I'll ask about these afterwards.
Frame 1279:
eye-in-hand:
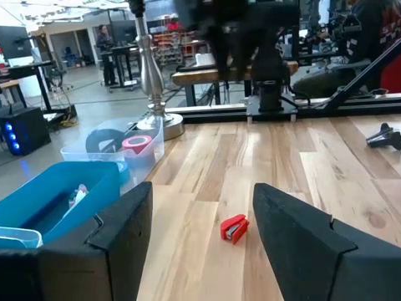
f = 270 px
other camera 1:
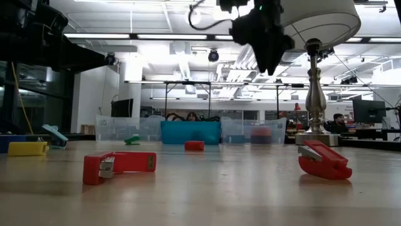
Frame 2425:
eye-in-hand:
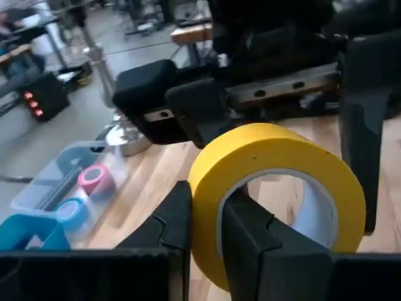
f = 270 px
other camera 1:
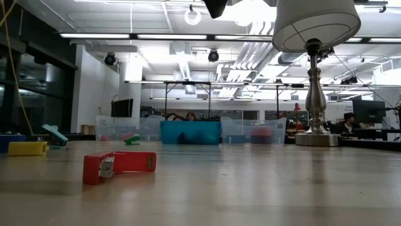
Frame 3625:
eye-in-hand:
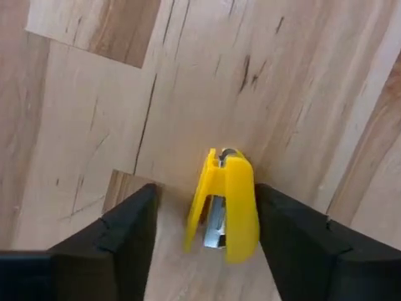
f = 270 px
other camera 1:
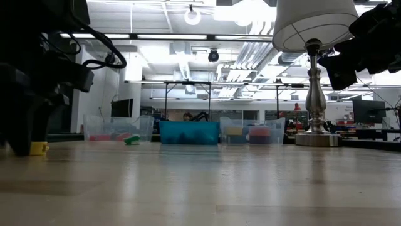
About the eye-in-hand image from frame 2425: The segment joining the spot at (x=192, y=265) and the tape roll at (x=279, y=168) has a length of 1 foot.
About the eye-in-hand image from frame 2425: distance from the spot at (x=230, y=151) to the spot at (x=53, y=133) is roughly 11 feet
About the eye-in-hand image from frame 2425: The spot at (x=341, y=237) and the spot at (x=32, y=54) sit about 14 feet from each other.
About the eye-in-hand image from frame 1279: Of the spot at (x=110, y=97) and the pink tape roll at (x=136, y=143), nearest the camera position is the pink tape roll at (x=136, y=143).
